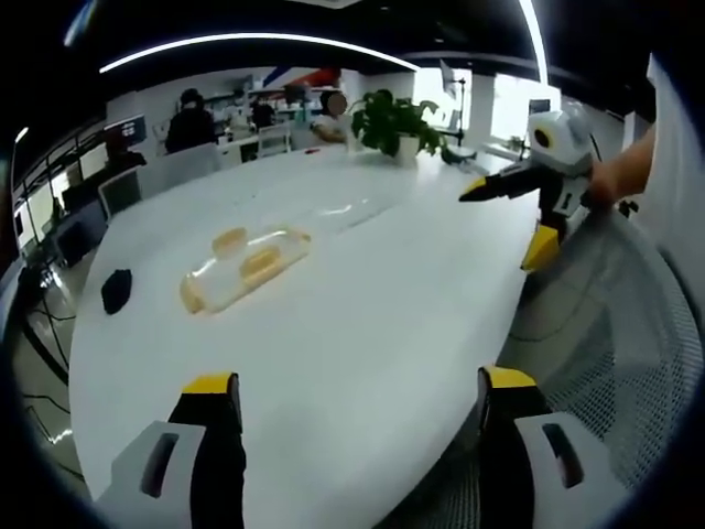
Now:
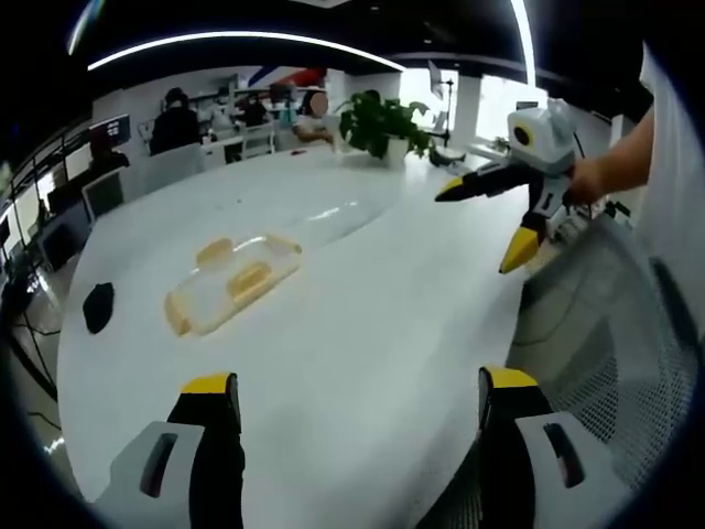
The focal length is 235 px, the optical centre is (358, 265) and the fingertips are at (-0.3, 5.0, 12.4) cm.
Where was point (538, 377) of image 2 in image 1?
[535, 371]
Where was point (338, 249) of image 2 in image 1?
[347, 239]
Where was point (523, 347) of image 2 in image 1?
[523, 342]
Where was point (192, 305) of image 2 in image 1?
[205, 285]
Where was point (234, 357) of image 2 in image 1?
[243, 340]
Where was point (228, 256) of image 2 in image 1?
[242, 243]
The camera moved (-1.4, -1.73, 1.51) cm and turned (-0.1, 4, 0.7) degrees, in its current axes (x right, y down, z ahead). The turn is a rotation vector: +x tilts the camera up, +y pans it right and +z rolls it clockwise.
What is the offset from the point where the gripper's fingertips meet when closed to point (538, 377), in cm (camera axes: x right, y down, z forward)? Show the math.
Match in image 1: (535, 371)
Lens distortion: too large to triangulate
Depth by eye ≈ 16.8 cm
Right of the camera ≈ 18.7 cm
Down from the camera ≈ 11.7 cm
From the fingertips = (right, down, depth) - fingertips = (18.7, 11.7, 16.8) - (-0.3, 5.0, 12.4) = (19.0, 6.7, 4.4) cm
Between the fingers? no
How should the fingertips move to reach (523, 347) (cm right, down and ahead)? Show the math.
Match in image 1: (523, 342)
Lens distortion: too large to triangulate
Depth by eye ≈ 20.2 cm
Right of the camera ≈ 18.5 cm
Down from the camera ≈ 9.2 cm
From the fingertips = (right, down, depth) - fingertips = (18.5, 9.2, 20.2) - (-0.3, 5.0, 12.4) = (18.8, 4.2, 7.8) cm
Between the fingers? no
